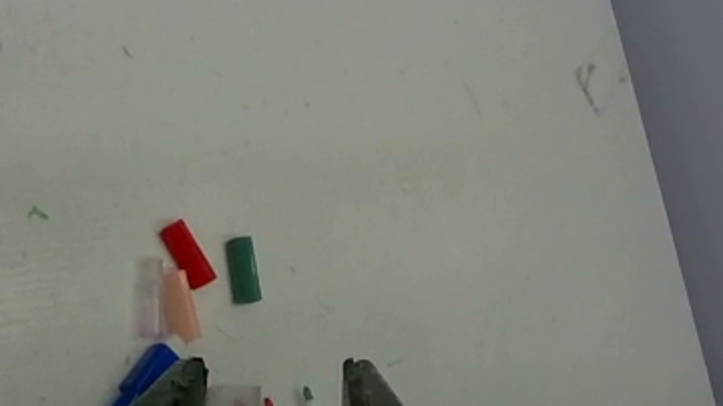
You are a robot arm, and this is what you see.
Along the gripper's pointing direction, the red pen cap at <183, 250> lies ahead of the fingertips by 146 mm.
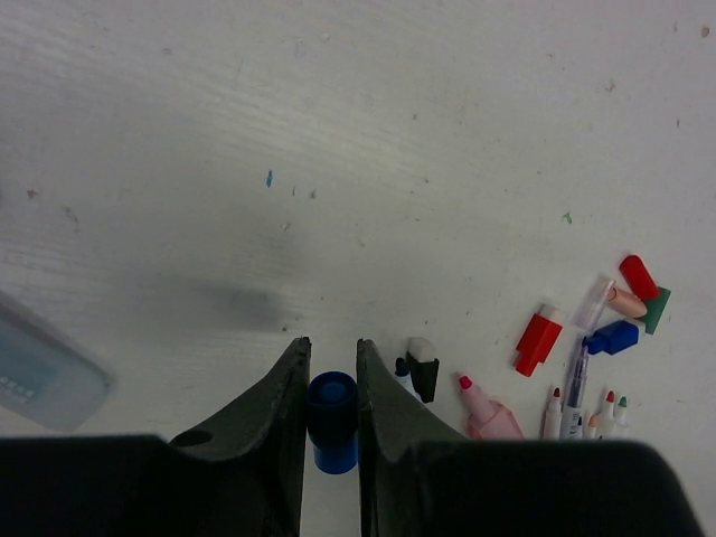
Along the gripper's pointing direction, the pink highlighter at <490, 422> lies ahead of the fingertips by 16 mm.
